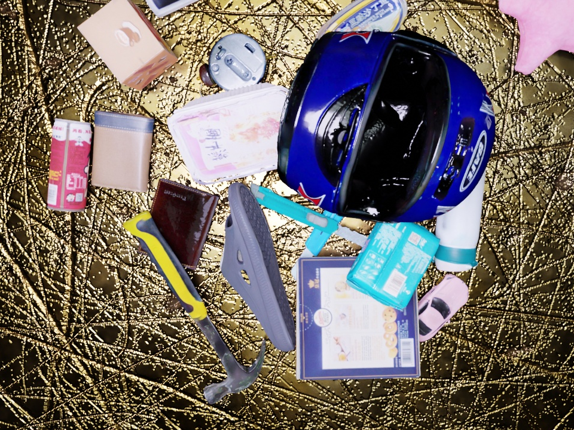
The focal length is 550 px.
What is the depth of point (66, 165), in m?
0.788
